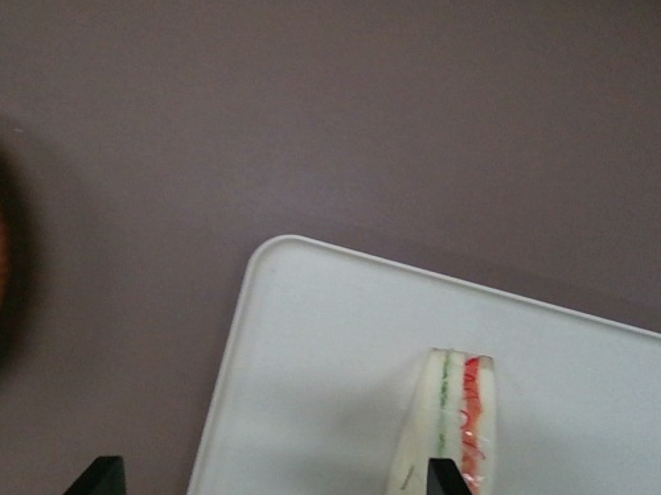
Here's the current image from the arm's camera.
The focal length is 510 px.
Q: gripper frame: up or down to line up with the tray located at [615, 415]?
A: Down
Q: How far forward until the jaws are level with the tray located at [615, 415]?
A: 21.4 cm
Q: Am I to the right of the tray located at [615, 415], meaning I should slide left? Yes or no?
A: No
